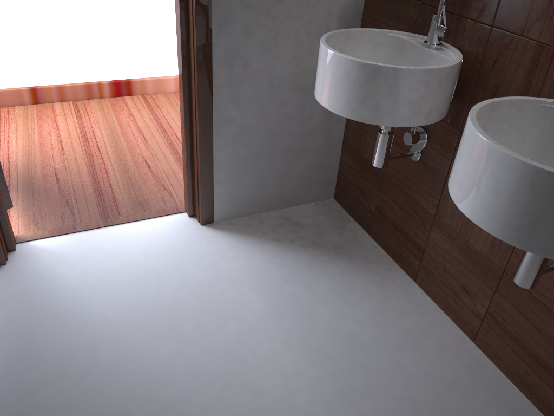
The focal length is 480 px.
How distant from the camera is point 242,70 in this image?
5.81ft

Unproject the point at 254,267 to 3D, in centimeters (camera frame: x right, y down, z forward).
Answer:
(-9, 23, 187)

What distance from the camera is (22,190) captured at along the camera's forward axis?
2197mm

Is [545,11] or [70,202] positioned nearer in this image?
[545,11]

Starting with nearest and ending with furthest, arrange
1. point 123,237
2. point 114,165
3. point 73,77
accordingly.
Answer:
point 123,237
point 114,165
point 73,77

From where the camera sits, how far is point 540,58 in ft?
3.98

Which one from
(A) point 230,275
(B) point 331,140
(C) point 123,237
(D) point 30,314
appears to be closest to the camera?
(D) point 30,314

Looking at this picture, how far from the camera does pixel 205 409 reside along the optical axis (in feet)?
4.44

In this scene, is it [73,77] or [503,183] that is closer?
[503,183]

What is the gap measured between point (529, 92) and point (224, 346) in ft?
3.79

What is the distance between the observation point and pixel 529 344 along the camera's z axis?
4.61 ft

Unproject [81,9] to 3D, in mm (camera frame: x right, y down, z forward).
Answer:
(-1163, -1179, 2853)

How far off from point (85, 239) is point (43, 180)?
1.78 ft

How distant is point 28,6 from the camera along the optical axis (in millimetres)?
2735

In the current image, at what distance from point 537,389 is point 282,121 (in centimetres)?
128

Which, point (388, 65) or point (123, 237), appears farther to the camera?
point (123, 237)

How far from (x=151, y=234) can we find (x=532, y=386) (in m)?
1.47

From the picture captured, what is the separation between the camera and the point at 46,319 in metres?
1.59

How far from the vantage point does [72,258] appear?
6.05 ft

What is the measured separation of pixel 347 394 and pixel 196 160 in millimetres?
1040

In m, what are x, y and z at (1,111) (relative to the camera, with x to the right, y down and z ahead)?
(-1.66, -0.58, 2.89)

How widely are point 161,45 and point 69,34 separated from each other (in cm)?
56

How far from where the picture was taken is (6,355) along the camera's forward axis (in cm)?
146
